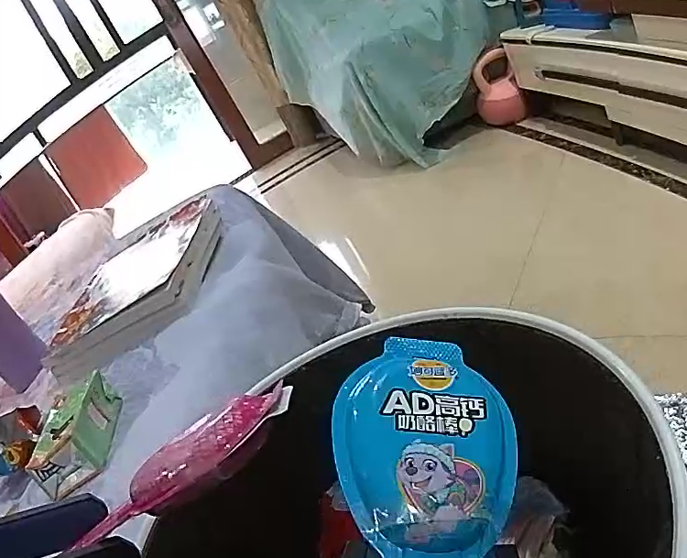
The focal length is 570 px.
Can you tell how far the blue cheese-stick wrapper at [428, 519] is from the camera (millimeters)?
109 mm
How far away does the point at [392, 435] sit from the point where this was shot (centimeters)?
12.6 cm
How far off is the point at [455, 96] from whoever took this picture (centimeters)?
178.0 cm
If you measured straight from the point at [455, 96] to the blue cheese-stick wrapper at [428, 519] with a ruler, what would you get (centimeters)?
182.8 cm
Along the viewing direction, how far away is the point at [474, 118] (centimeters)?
188.7 cm
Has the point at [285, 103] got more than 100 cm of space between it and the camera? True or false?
true
